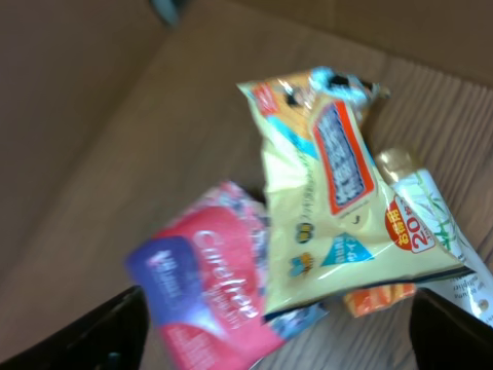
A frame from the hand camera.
Prompt: Identify whether the pink packet near <202, 283> is left or right of the gripper in the image.
Response: Left.

Prompt: Operator question: is the white tube near <482, 300> to the gripper's left in this view? (Y/N)
Response: N.

Prompt: What distance along the pointing axis separates the jaws from the pink packet near <202, 283>, in millimetres?
Response: 133 millimeters.

